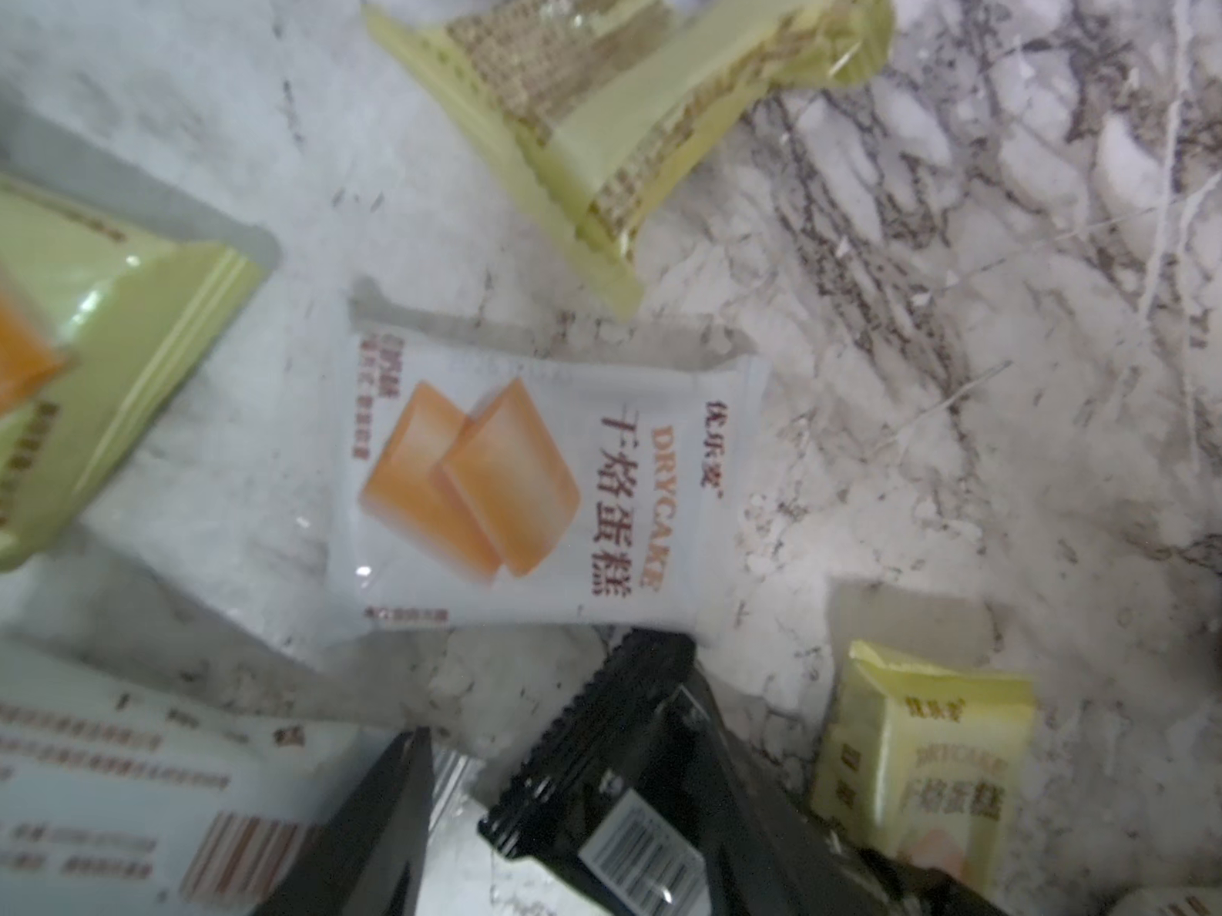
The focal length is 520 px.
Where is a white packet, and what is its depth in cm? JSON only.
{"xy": [536, 487], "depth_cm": 8.1}
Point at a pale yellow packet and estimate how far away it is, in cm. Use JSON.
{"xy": [927, 731], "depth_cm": 10.5}
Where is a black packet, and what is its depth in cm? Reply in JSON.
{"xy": [644, 805], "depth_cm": 8.9}
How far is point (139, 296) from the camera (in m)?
0.066
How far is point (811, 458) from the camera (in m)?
0.111
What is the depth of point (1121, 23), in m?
0.125
